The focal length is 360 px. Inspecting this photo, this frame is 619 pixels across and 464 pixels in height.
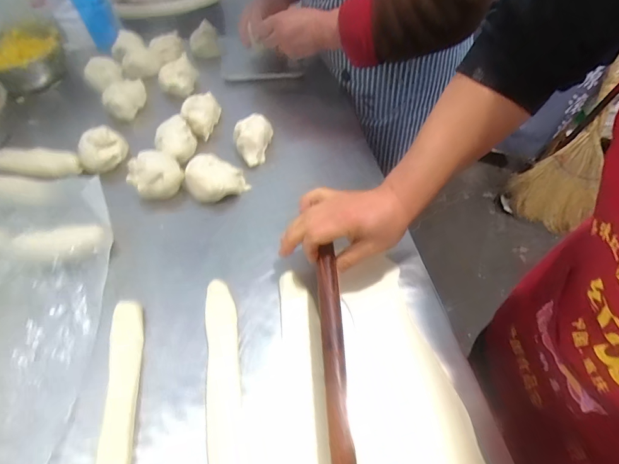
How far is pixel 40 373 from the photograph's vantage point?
0.386m

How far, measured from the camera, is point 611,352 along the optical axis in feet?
1.109

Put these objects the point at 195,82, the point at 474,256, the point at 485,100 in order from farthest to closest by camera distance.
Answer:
1. the point at 474,256
2. the point at 195,82
3. the point at 485,100

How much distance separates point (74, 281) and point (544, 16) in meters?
0.559

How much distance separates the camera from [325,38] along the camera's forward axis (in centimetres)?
64.7

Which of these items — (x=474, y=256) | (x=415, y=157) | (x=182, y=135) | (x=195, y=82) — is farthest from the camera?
(x=474, y=256)

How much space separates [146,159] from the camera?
535 millimetres

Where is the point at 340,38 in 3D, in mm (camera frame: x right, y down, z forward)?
(56, -352, 659)

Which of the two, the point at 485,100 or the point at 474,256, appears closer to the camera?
the point at 485,100

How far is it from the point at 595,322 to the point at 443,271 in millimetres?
1095

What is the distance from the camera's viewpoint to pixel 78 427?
36.6 centimetres

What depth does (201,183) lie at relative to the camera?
532 millimetres

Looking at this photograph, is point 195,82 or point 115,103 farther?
point 195,82

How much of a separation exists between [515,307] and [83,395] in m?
0.637

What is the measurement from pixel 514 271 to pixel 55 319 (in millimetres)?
1467

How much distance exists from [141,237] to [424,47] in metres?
0.528

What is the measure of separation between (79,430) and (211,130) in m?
0.470

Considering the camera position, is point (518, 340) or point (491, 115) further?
point (518, 340)

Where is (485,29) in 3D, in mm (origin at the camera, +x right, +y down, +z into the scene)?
(170, -196, 352)

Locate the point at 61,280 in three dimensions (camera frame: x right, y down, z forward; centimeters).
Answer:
(-30.1, 5.9, 44.1)

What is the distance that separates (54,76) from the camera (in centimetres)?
71.8

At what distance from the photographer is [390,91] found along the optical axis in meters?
0.723

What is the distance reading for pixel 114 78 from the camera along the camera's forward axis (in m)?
0.683
